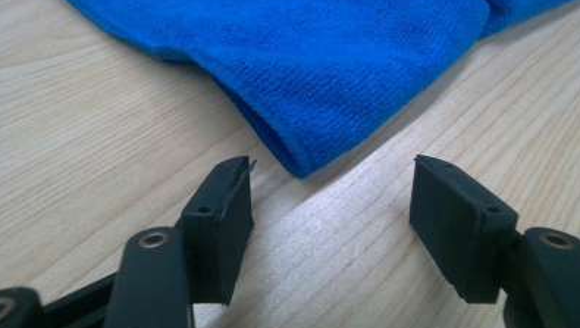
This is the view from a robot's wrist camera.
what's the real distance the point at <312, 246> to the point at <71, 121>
10.9 centimetres
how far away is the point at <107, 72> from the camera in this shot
14.3 centimetres
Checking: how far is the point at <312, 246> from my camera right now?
10.5 centimetres
